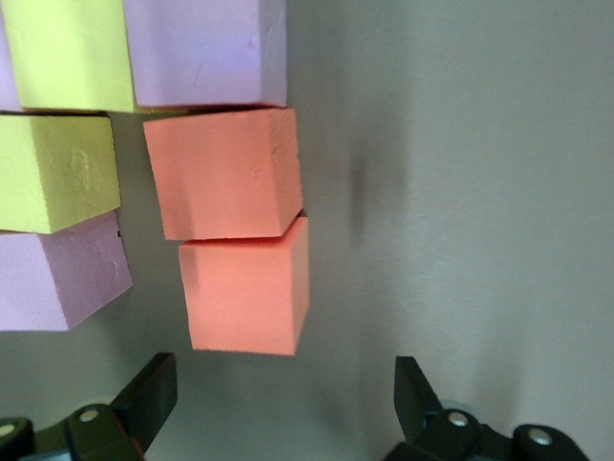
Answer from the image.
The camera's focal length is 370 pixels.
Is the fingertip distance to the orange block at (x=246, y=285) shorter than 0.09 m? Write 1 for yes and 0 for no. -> 1
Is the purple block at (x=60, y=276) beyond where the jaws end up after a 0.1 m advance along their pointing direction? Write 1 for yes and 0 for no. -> 0
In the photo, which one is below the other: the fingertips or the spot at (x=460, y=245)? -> the fingertips
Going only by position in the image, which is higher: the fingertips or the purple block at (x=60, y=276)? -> the purple block at (x=60, y=276)
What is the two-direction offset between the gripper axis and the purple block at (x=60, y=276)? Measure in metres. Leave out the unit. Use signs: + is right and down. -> [-0.130, -0.035]
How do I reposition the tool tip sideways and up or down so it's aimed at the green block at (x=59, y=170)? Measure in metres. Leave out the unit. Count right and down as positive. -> [-0.124, -0.093]
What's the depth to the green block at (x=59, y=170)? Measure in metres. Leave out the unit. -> 0.197
